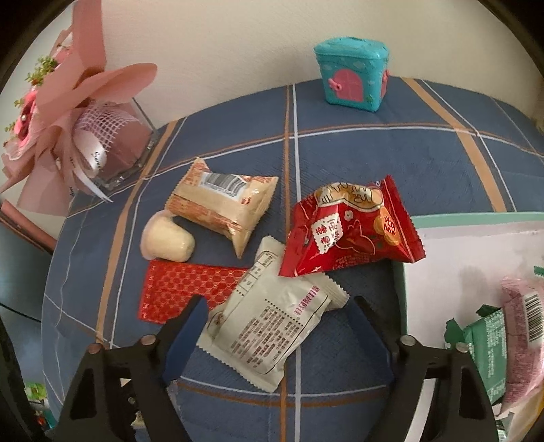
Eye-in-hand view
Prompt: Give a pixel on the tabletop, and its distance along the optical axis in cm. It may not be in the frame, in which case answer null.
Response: (357, 153), 17.0cm

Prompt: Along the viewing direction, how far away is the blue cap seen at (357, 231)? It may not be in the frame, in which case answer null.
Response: null

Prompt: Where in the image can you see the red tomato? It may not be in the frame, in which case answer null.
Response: null

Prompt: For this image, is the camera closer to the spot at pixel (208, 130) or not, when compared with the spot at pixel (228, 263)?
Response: no

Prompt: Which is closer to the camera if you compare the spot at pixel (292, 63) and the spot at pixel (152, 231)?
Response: The nearer one is the spot at pixel (152, 231).

